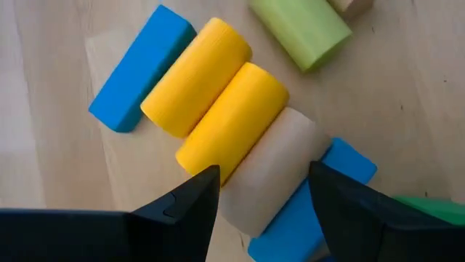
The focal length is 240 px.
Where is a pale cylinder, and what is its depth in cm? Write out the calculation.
Pixel: (272, 171)
Endpoints: (231, 223), (312, 120)
Apparent span = √((312 − 231)² + (223 − 120)²) = 131 px
Physical span ≈ 6.2 cm
Distance = focal length × physical span / apparent span = 240 × 6.2 / 131 = 11.4 cm
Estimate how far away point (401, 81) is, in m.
0.129
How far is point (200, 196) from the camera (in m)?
0.070
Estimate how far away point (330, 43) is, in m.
0.109
